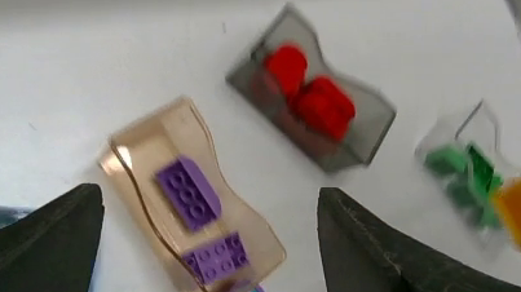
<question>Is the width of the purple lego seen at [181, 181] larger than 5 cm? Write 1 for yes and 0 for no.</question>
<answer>0</answer>
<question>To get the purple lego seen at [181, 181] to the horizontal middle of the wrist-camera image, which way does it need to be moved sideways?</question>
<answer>right</answer>
